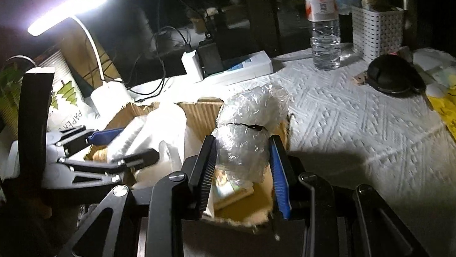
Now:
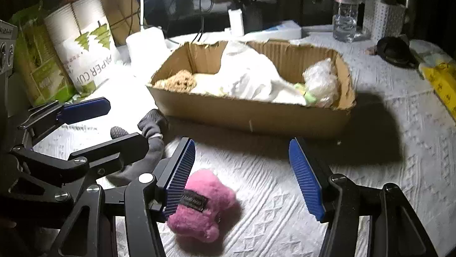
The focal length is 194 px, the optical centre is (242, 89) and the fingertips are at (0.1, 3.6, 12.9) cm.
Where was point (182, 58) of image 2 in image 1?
[125, 121]
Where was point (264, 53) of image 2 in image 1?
[197, 113]
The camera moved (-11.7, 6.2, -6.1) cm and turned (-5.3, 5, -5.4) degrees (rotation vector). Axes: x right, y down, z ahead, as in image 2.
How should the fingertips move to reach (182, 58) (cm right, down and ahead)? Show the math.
Match in image 1: (125, 121)
Lens distortion: too large to triangulate
Estimated depth ~ 32.7 cm
Right of the camera ~ -10.5 cm
Down from the camera ~ -5.4 cm
Offset = (right, down, depth) - fingertips = (-10.5, -5.4, 32.7) - (0.1, 3.6, 12.9) = (-10.6, -9.0, 19.8) cm
If I closed now, would that point be between the fingertips? no
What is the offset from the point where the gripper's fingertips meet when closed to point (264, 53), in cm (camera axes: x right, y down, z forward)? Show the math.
Match in image 1: (197, 113)
Lens distortion: small
Corrected for the turn = (197, 113) rotated by (5.3, -5, 5.4) degrees = (178, 90)
Shift in x = 178 - 264 = -86 px
Pixels from centre = 178 - 242 = -64 px
Depth = (focal length * move right - pixels from centre * move ahead) / shift = (194 * (-11.7) - (-64) * (-6.1)) / (-86) = (-2269.8 - 390.4) / (-86) = -2660.2 / (-86) = 30.9 cm
Right of the camera = (x - centre x) * depth / focal length = (264 - 242) * 30.9 / 194 = 3.5 cm
Down from the camera = (y - centre y) * depth / focal length = (53 - 89) * 30.9 / 194 = -5.7 cm
Offset = (right, down, depth) - fingertips = (3.5, -5.7, 30.9) - (0.1, 3.6, 12.9) = (3.4, -9.3, 18.0) cm
If I closed now, would that point be between the fingertips? no
